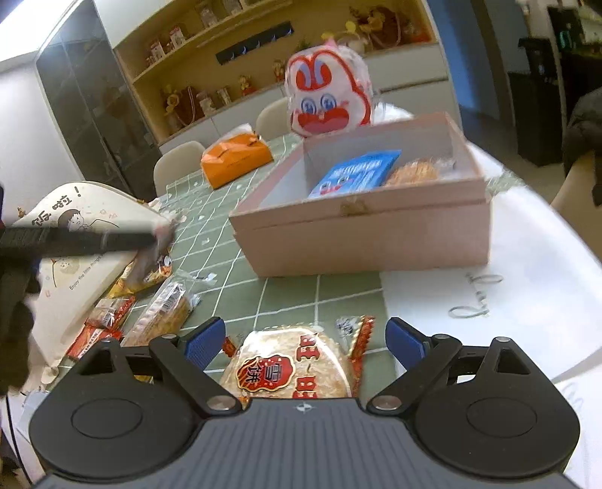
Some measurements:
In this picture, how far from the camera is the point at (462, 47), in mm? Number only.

2040

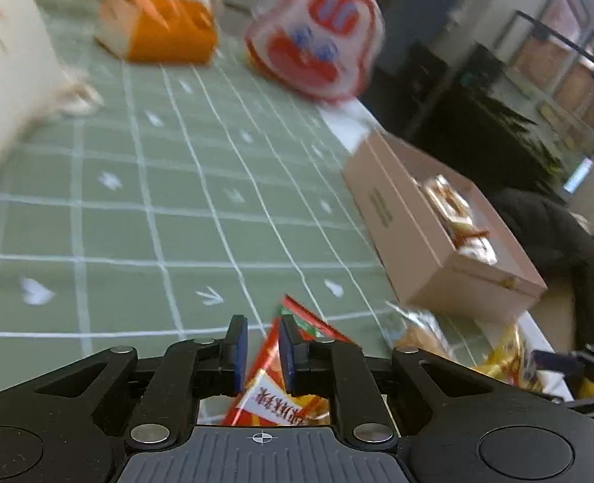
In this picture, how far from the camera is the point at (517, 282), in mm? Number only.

327

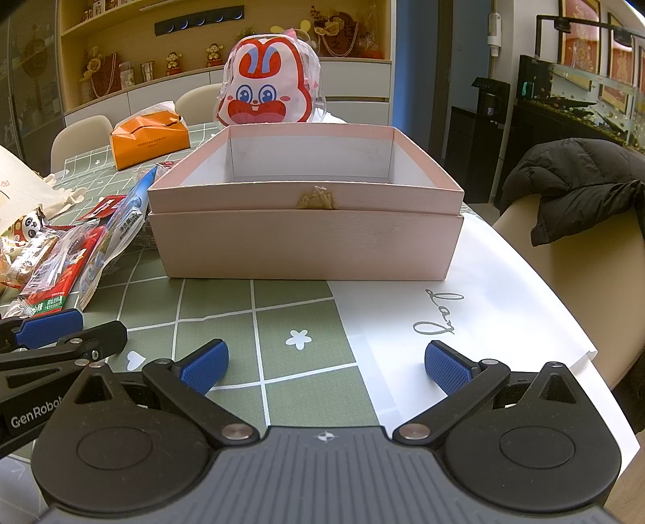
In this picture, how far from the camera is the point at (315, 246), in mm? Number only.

183

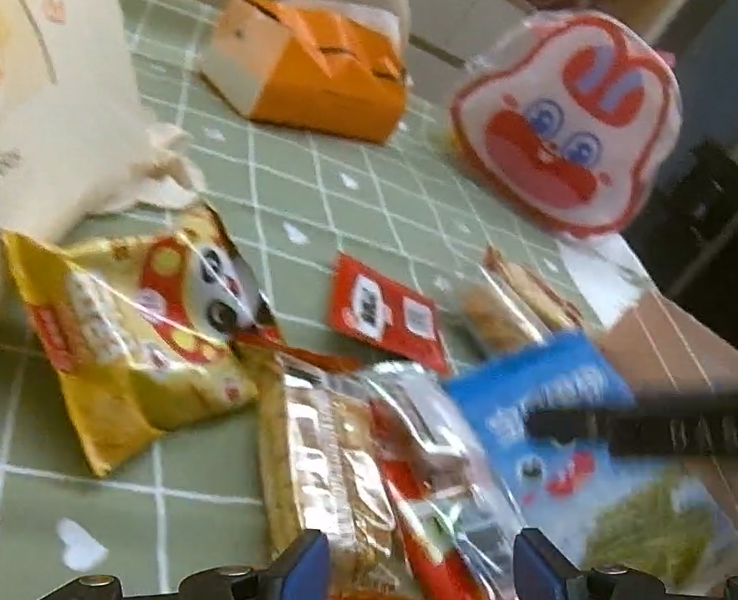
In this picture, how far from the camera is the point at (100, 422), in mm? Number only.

170

